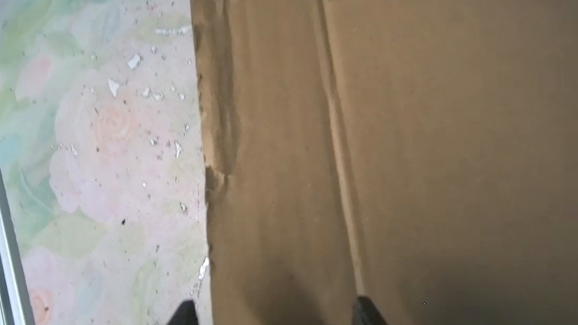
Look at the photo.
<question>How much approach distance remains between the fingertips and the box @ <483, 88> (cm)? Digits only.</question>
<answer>5.5</answer>
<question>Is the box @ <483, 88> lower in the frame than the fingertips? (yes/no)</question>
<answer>no</answer>
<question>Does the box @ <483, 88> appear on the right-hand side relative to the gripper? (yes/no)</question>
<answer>yes</answer>
